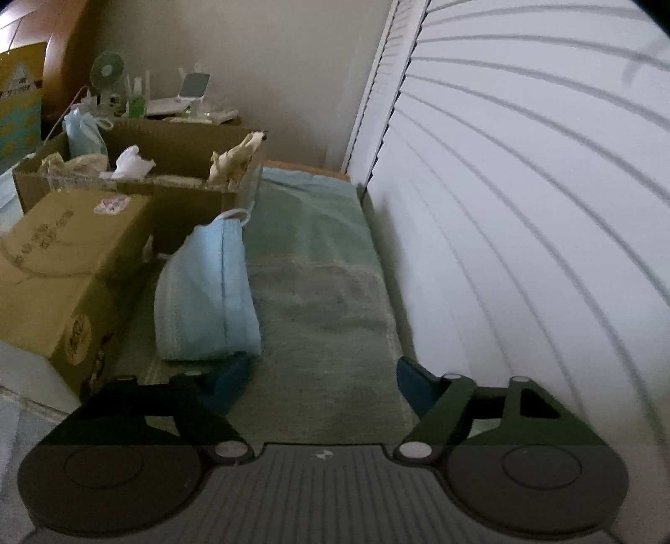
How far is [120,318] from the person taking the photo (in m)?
0.152

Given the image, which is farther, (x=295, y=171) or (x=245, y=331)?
(x=295, y=171)

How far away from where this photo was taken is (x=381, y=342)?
0.201 meters

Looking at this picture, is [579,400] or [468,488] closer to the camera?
[468,488]

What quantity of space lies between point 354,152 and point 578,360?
792 millimetres

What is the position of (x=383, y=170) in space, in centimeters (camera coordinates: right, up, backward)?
(7.4, 14.7, -36.4)

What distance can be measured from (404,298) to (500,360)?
127mm

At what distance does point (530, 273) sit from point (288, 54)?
2.836 feet

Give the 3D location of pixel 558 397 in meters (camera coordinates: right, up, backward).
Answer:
(0.090, -0.042, -0.089)

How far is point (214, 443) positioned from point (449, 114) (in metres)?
0.259

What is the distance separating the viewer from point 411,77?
297 mm

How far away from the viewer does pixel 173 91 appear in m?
0.710

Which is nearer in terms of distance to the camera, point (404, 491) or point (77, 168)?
point (404, 491)

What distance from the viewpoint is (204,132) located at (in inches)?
10.63

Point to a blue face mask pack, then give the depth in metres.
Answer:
(205, 293), 0.156 metres

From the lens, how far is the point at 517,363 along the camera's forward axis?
0.385 ft

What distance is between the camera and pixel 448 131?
0.208 meters

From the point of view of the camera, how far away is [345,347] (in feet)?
0.618
